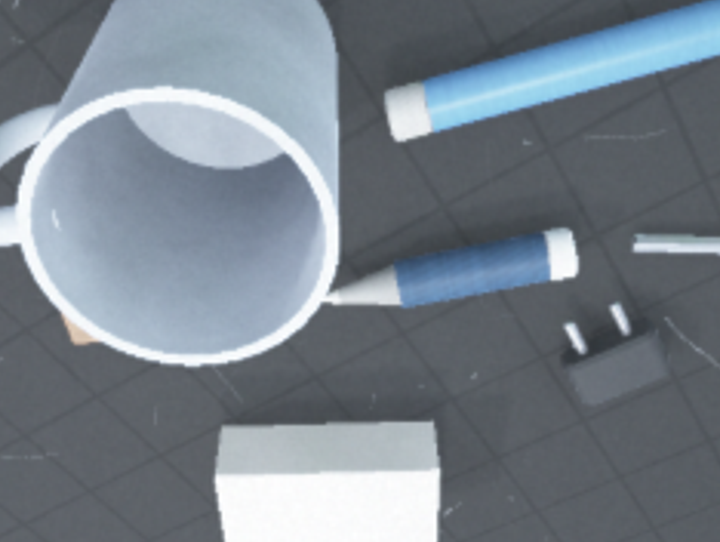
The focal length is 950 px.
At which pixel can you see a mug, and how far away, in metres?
(180,183), 0.332 metres

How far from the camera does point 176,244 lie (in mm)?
301

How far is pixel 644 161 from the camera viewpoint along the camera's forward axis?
0.356m

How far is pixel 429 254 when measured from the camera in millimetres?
370

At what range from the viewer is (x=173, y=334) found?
0.868 feet

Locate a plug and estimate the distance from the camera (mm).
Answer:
(613, 358), 388 mm

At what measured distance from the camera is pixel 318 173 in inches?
8.99

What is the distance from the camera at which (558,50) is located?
320 mm

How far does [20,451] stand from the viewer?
42.9 centimetres

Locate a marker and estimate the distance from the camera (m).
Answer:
(580,63), 0.318 m

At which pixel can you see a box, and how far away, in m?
(327, 488), 0.401 m
